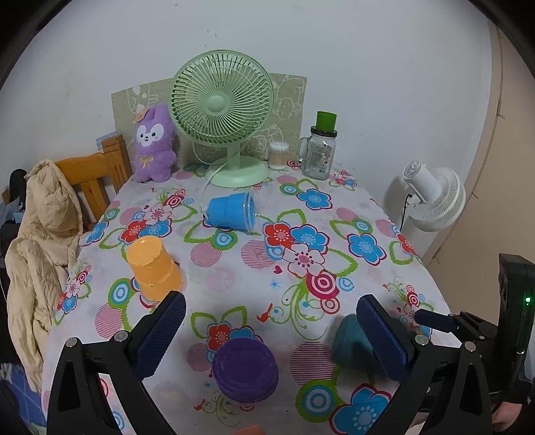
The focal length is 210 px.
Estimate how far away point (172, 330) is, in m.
0.090
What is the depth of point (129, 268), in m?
0.296
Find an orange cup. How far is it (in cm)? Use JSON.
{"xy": [158, 275], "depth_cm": 23.1}
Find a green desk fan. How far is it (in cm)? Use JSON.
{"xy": [221, 92], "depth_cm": 31.3}
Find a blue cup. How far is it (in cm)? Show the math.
Pixel: (233, 210)
Edge pixels: (231, 194), (231, 228)
Size in pixels = 228 - 194 = 34 px
Physical size ≈ 5.9 cm
Depth = focal length * physical size / size in pixels = 210 * 5.9 / 34 = 36.4 cm
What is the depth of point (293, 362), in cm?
21.3
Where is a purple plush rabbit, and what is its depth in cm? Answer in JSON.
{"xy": [154, 157], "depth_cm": 47.3}
